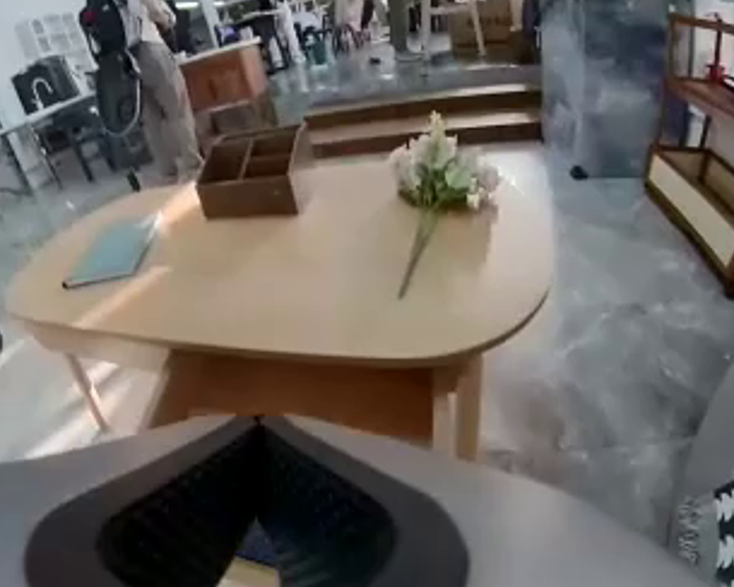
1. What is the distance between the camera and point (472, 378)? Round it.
Roughly 48 centimetres.
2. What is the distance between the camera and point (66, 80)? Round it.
Roughly 250 centimetres.
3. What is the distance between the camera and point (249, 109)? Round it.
Roughly 219 centimetres.
